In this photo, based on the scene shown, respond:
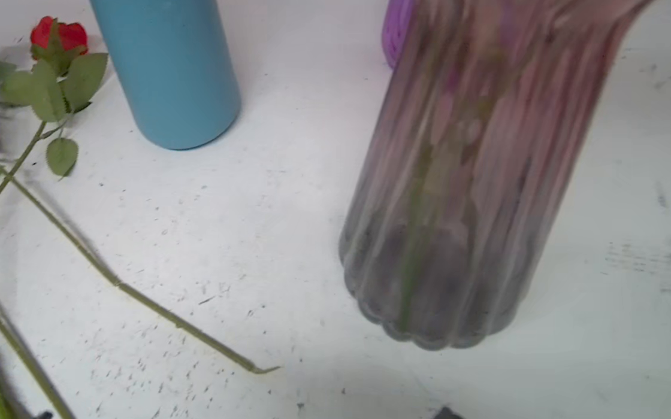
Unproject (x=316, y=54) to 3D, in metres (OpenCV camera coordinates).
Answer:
(-0.023, -0.149, 0.417)

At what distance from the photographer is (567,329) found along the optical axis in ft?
0.862

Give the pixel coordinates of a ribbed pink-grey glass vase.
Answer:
(476,175)

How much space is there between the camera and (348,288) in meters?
0.265

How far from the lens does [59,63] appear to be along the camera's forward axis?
38.6 cm

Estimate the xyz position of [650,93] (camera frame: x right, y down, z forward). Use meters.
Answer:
(0.238, -0.085, 0.376)

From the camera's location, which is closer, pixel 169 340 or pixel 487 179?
pixel 487 179

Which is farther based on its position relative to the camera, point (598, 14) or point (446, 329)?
point (446, 329)

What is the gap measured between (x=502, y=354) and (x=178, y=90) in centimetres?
26.8

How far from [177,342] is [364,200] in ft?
0.477

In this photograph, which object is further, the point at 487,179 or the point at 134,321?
the point at 134,321

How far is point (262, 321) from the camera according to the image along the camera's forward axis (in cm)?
25.6

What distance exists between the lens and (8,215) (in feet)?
0.974

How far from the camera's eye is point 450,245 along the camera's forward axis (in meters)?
0.182

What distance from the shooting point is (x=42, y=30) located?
0.386m

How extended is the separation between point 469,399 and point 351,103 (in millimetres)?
237

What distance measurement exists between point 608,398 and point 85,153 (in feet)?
1.328

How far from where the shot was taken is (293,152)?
0.339 metres
